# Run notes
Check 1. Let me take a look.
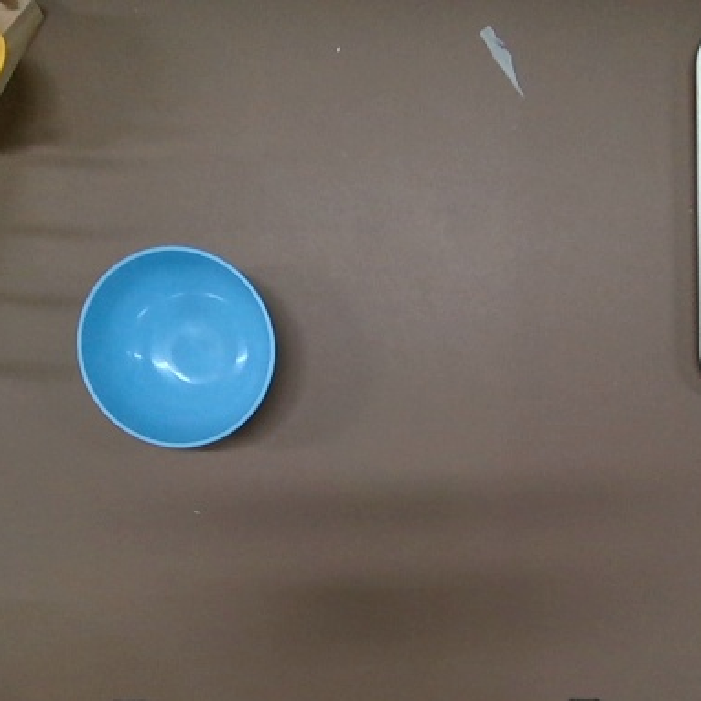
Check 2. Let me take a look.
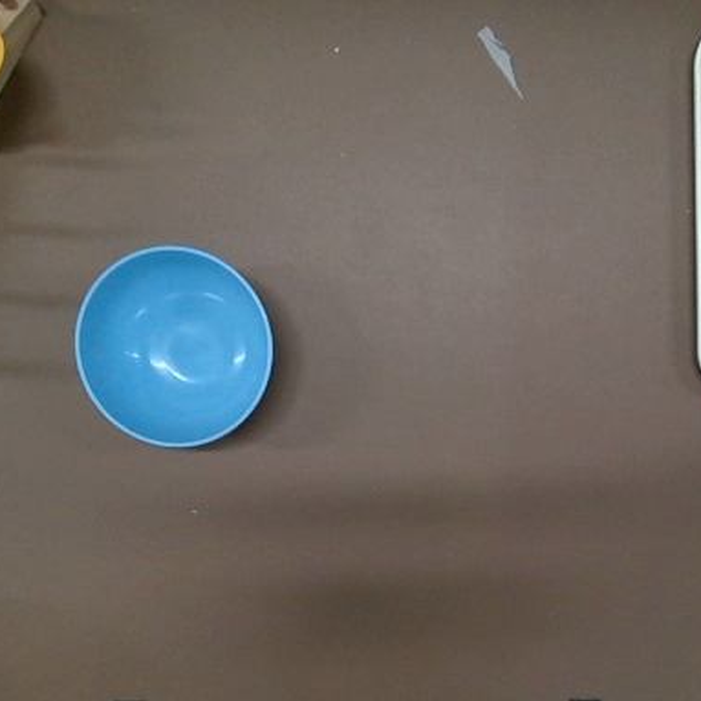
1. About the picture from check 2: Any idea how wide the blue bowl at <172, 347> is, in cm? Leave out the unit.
13.6
